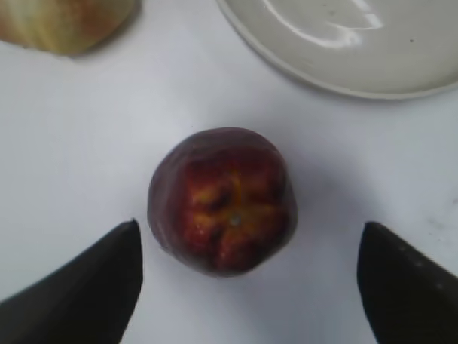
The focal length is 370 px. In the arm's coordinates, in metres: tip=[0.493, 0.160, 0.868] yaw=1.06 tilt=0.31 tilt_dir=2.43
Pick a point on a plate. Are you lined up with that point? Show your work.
Plate: pixel (362, 79)
Where the gripper would land: (245, 236)
Error right in the image: about 0.068 m
Error up in the image: about 0.065 m
Image right, in the arm's axes = (cos(yaw), sin(yaw)) = (cos(1.06), sin(1.06)) = (0.489, 0.872)
Image up, in the arm's axes = (-sin(yaw), cos(yaw)) = (-0.872, 0.489)
Move = error right * image right + error up * image up = 0.068 * (0.489, 0.872) + 0.065 * (-0.872, 0.489) = (-0.023, 0.091) m
New position = tip + move = (0.493, 0.160) + (-0.023, 0.091) = (0.470, 0.251) m
Distance to move = sqrt((-0.023)^2 + 0.091^2) = 0.094 m
Lined up (within 0.02 m)? 0.094 >= 0.02, so no
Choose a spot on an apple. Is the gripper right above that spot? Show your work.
Apple: pixel (221, 200)
Where the gripper would land: (245, 236)
Error right in the image: about -0.008 m
Error up in the image: about 0.013 m
Image right, in the arm's axes = (cos(yaw), sin(yaw)) = (cos(1.06), sin(1.06)) = (0.489, 0.872)
Image up, in the arm's axes = (-sin(yaw), cos(yaw)) = (-0.872, 0.489)
Move = error right * image right + error up * image up = -0.008 * (0.489, 0.872) + 0.013 * (-0.872, 0.489) = (-0.015, -0.001) m
New position = tip + move = (0.493, 0.160) + (-0.015, -0.001) = (0.478, 0.159) m
Distance to move = sqrt((-0.015)^2 + (-0.001)^2) = 0.015 m
Lined up (within 0.02 m)? 0.015 < 0.02, so yes
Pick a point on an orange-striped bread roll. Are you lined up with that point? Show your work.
Orange-striped bread roll: pixel (68, 15)
Where the gripper would land: (245, 236)
Error right in the image: about -0.075 m
Error up in the image: about 0.087 m
Image right, in the arm's axes = (cos(yaw), sin(yaw)) = (cos(1.06), sin(1.06)) = (0.489, 0.872)
Image up, in the arm's axes = (-sin(yaw), cos(yaw)) = (-0.872, 0.489)
Move = error right * image right + error up * image up = -0.075 * (0.489, 0.872) + 0.087 * (-0.872, 0.489) = (-0.113, -0.023) m
New position = tip + move = (0.493, 0.160) + (-0.113, -0.023) = (0.380, 0.137) m
Distance to move = sqrt((-0.113)^2 + (-0.023)^2) = 0.115 m
Lined up (within 0.02 m)? 0.115 >= 0.02, so no
